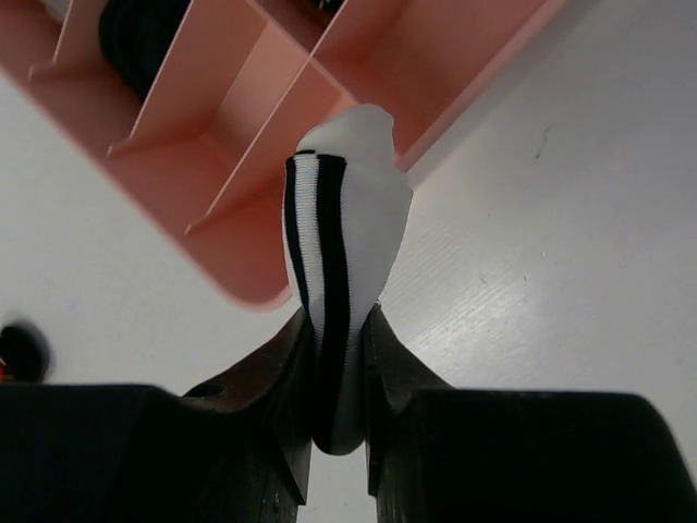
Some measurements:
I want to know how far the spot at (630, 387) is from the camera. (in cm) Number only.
25.4
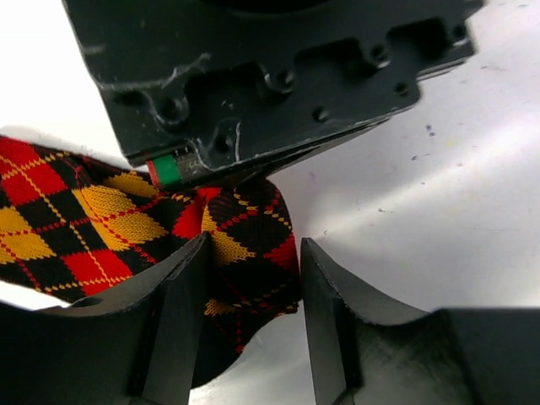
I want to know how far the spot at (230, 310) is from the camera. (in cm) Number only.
15.1
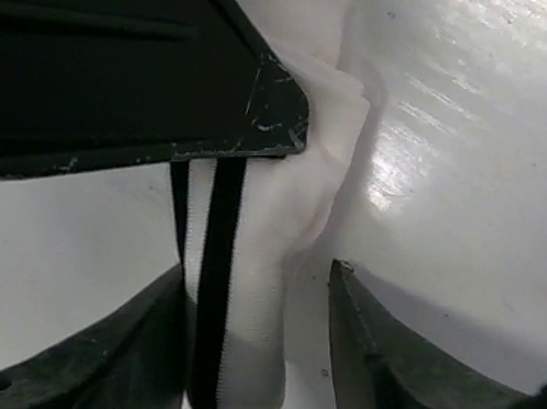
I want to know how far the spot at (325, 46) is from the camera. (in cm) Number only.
13.9
